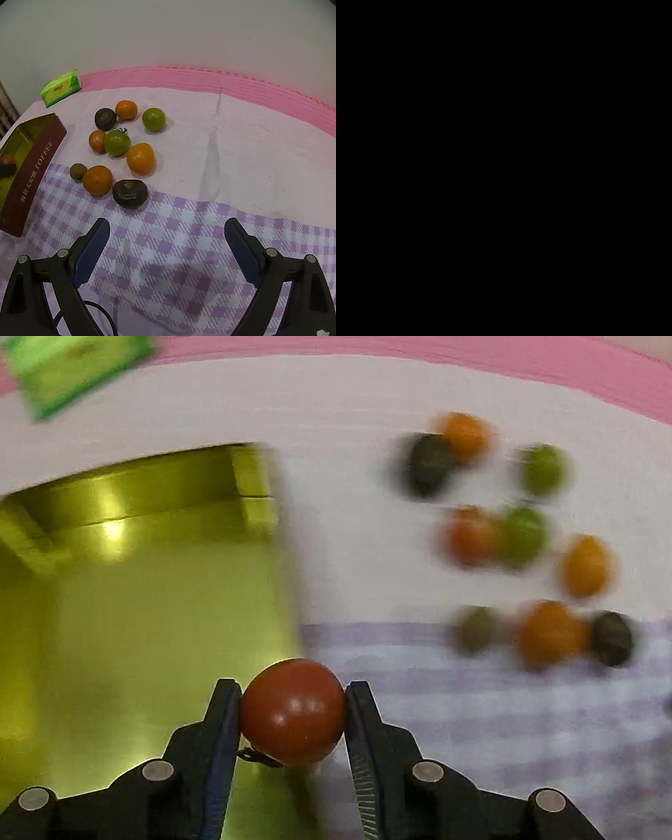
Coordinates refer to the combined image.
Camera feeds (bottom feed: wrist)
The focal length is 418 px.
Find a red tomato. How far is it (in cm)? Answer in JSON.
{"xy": [292, 709], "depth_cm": 10.5}
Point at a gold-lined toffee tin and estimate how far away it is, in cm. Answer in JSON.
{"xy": [126, 599], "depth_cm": 22.4}
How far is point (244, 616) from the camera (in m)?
0.219
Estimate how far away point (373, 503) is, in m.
0.252
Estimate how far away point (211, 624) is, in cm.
21.7
